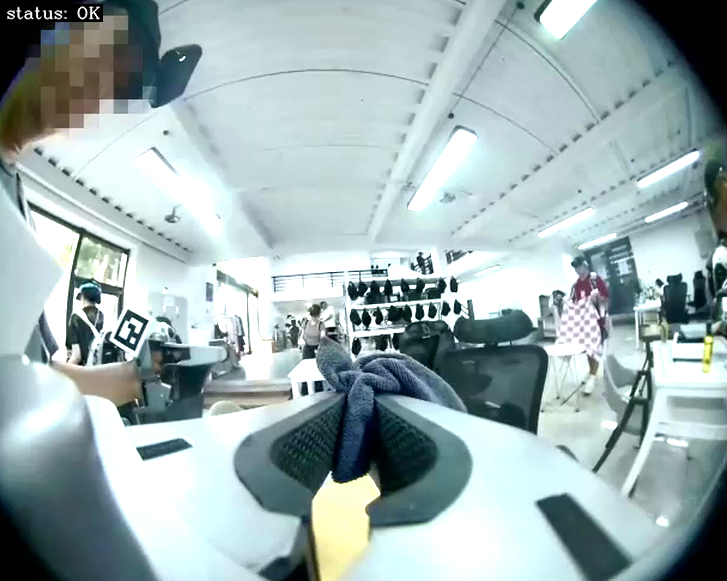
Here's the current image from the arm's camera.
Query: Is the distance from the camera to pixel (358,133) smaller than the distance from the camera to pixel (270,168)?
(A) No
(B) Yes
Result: B
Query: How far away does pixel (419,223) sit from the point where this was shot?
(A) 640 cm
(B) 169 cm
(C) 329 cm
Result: C
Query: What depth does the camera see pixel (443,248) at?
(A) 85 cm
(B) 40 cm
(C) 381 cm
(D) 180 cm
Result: C
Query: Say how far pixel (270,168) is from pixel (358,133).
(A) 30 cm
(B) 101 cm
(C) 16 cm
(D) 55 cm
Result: B
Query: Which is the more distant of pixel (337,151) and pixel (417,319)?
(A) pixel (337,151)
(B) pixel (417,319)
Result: B
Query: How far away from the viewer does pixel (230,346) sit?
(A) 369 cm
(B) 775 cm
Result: A
